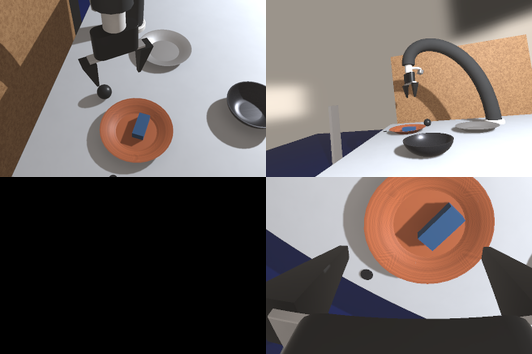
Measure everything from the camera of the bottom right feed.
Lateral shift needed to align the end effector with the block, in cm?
3.5 centimeters to the right.

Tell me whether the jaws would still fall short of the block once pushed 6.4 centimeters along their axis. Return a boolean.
True

